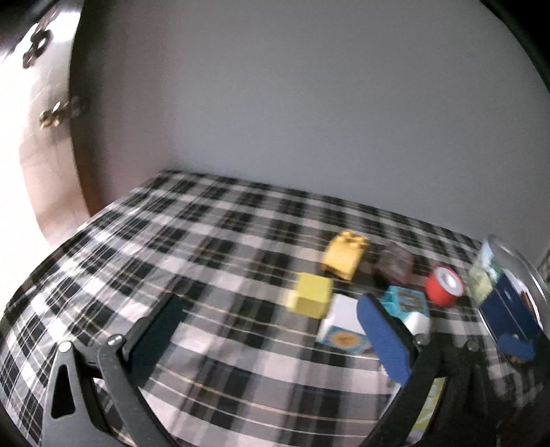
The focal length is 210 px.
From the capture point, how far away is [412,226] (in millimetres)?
335

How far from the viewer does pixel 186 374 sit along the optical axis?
12.0cm

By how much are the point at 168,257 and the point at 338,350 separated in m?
0.197

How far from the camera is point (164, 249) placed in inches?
8.98

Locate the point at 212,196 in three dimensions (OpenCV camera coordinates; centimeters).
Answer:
(-9.5, -6.3, 34.5)

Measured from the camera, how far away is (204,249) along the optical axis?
0.236 meters

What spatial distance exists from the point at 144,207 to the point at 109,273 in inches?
5.81

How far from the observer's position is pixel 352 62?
9.57 inches

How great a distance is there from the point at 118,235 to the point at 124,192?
0.388 meters

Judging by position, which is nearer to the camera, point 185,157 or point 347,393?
point 347,393

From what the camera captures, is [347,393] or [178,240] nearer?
[347,393]

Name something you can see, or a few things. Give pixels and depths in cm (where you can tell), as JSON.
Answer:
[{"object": "wooden door", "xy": [45, 137]}, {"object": "yellow cube", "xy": [311, 295], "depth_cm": 16.6}, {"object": "teal block", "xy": [406, 303], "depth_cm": 15.2}, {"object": "brown box", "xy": [395, 263], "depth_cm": 21.8}, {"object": "checked cloth", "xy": [171, 240], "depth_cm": 24.3}, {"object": "red tape roll", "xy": [443, 285], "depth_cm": 18.1}]

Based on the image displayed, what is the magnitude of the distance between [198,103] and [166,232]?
278 millimetres

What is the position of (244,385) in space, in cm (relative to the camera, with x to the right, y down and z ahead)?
(-1.7, 10.7, 12.1)

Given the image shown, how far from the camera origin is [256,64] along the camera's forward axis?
11.26 inches

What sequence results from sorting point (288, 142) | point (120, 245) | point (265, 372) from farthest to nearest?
1. point (288, 142)
2. point (120, 245)
3. point (265, 372)

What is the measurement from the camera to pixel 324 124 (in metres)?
0.322

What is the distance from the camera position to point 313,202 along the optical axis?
1.187 feet
